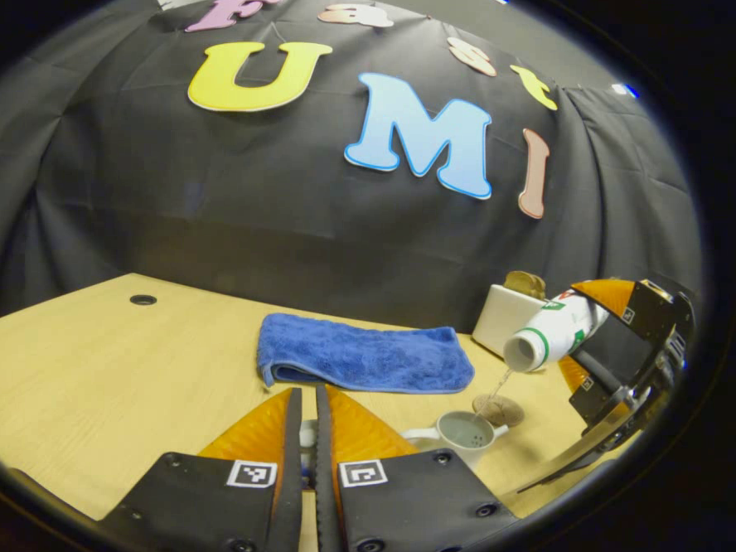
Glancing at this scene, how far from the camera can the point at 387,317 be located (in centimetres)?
74.1

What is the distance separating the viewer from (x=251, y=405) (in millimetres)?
252

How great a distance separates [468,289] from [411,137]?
1.671ft

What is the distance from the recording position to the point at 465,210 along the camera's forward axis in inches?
27.46

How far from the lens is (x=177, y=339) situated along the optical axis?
0.339m

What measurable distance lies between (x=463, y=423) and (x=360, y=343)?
0.271m

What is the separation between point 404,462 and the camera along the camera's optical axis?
0.216ft

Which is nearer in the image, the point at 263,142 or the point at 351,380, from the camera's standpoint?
the point at 351,380

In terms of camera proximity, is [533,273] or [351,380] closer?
[351,380]

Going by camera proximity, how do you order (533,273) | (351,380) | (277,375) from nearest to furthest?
(277,375) → (351,380) → (533,273)

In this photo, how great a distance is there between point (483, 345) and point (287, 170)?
2.437 feet

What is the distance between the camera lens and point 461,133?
25.31 inches

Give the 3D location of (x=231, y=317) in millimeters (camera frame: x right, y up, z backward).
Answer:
(-282, -102, -503)

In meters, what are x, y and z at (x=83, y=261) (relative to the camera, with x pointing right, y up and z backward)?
(-0.810, 0.050, -0.437)

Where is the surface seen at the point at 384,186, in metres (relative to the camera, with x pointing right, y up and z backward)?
(0.051, 0.255, -0.643)

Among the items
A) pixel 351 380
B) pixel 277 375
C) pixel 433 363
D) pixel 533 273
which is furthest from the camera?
pixel 533 273

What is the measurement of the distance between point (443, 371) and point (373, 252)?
37.9cm

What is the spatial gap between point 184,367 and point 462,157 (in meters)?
0.827

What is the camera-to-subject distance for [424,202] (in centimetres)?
67.2

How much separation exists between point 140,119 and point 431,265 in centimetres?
95.2

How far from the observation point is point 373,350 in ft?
1.437

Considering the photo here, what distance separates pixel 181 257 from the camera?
0.583 m

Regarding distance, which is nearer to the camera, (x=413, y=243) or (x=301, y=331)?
(x=301, y=331)
